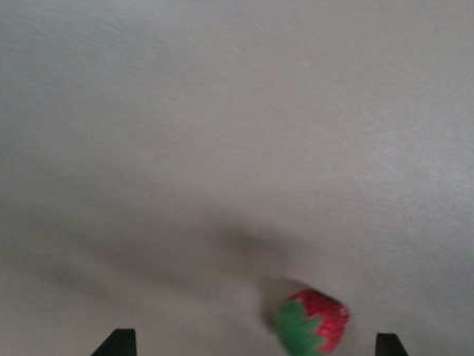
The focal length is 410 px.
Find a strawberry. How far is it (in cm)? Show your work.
Position in the image: (313, 320)
Opposite edges: (279, 311), (339, 341)
Size in the image = √((339 − 279)² + (341 − 311)²) = 67 px
Real size ≈ 3.3 cm
Depth = focal length × real size ÷ size in the image = 410 × 3.3 ÷ 67 = 20.2 cm
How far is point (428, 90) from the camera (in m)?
0.187
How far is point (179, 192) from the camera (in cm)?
18.8
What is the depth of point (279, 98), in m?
0.183
